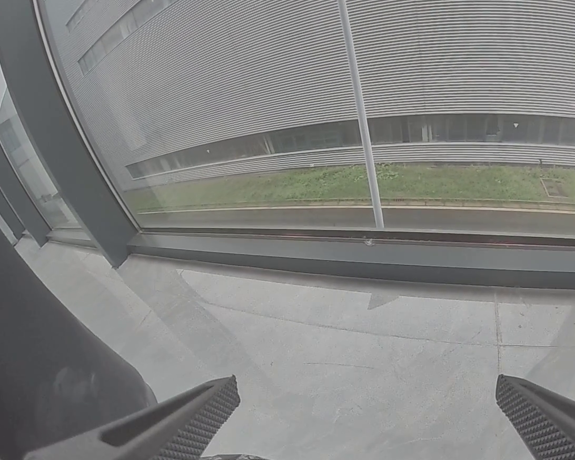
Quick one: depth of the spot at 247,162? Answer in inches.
23.9 in
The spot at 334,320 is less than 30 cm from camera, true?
nope
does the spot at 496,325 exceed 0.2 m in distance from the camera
yep
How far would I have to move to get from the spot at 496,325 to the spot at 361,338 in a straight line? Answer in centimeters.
23.0 cm
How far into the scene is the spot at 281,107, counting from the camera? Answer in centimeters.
49.2 cm
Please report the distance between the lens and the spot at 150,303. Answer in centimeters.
71.8 cm
